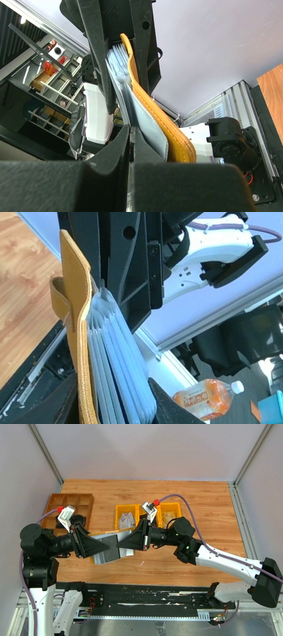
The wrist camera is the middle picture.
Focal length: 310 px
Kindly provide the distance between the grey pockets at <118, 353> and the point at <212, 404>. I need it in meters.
0.777
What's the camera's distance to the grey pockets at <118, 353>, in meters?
0.109
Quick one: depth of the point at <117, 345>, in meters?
0.111
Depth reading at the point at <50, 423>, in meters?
0.078
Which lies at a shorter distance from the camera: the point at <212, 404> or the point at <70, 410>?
point at <70, 410>
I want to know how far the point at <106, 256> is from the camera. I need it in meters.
0.194
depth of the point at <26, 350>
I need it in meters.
0.603
